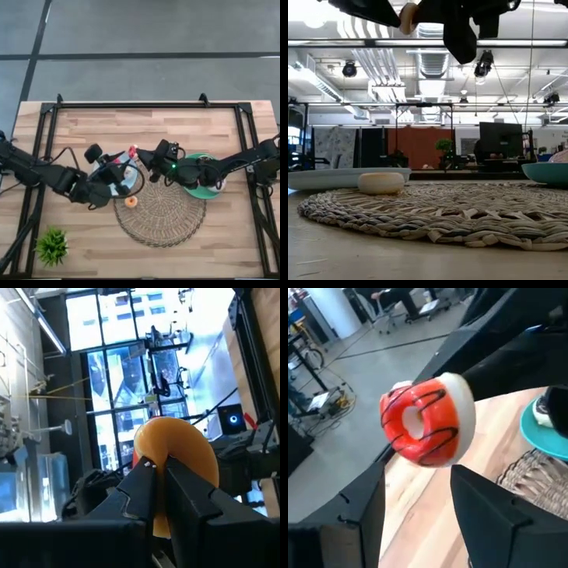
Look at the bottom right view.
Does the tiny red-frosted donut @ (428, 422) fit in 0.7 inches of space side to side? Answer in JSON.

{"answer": false}

